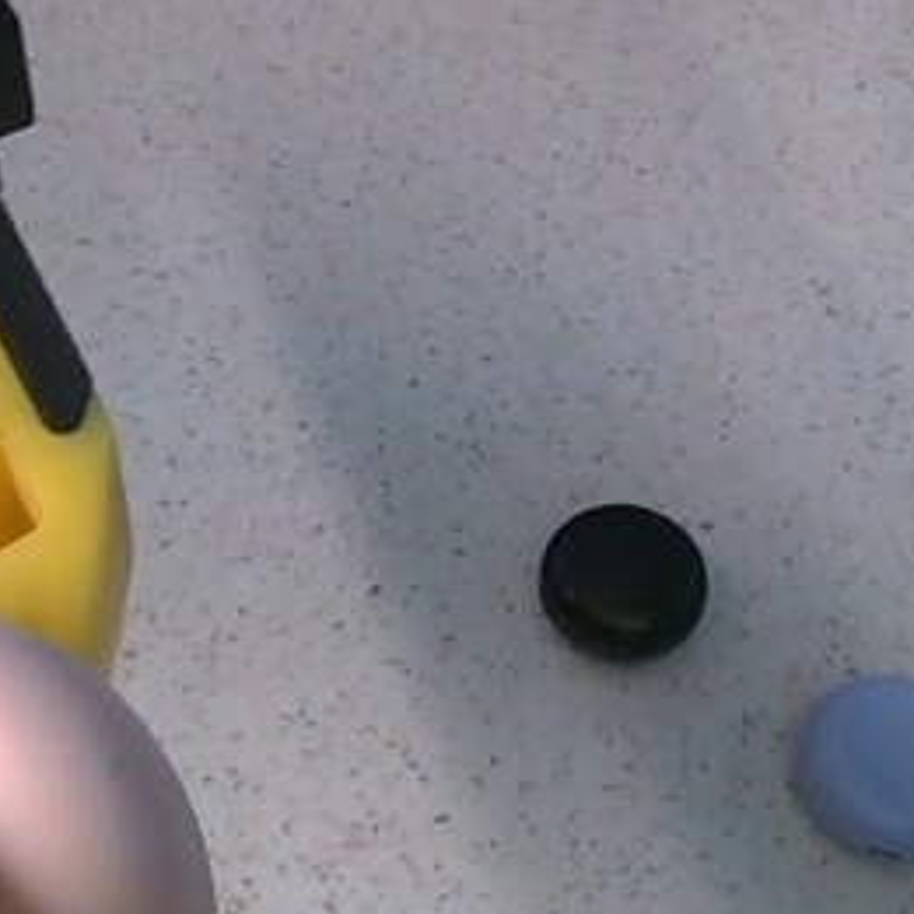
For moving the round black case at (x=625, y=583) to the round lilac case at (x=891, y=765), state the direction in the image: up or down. Down
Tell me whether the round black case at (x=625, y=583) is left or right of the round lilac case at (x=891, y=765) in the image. Left
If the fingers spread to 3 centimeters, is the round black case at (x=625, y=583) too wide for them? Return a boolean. True
